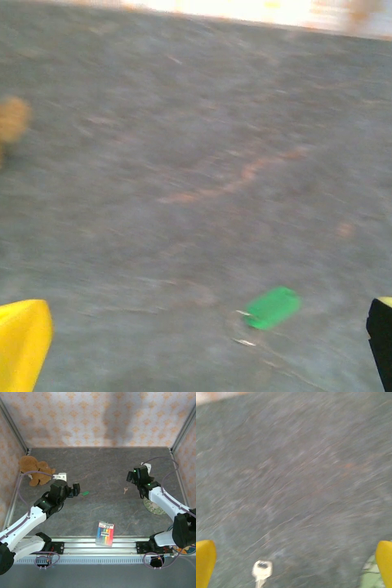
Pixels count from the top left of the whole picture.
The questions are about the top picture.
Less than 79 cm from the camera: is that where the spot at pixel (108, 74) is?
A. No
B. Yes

B.

